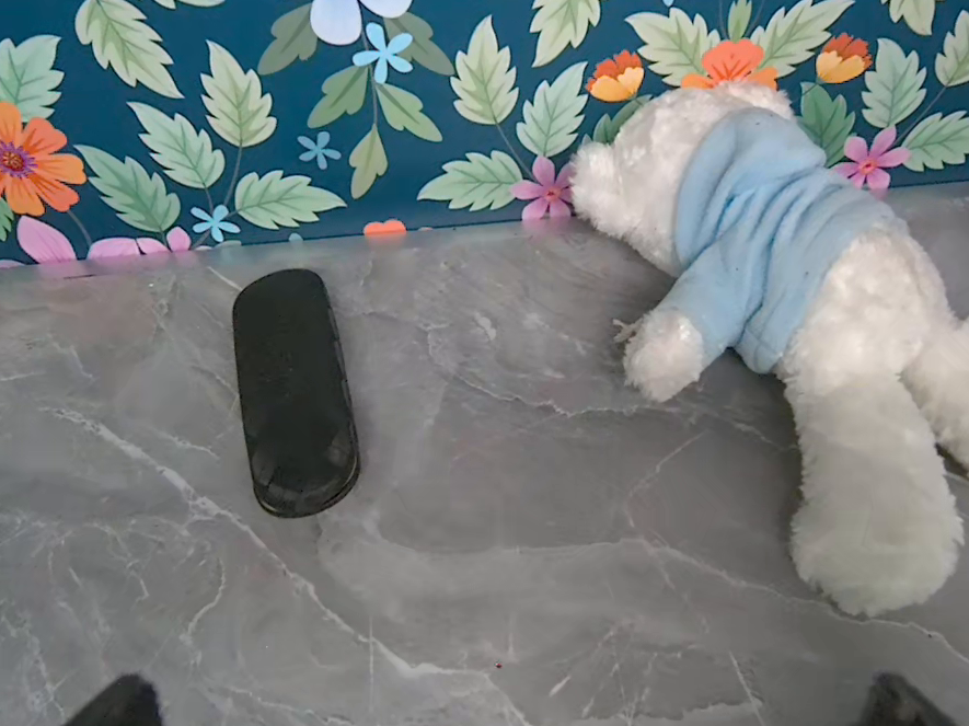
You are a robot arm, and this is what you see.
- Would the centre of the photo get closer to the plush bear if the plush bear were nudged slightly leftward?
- Yes
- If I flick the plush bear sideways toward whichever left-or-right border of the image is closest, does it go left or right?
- Right
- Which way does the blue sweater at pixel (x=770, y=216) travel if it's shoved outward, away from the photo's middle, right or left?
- Right
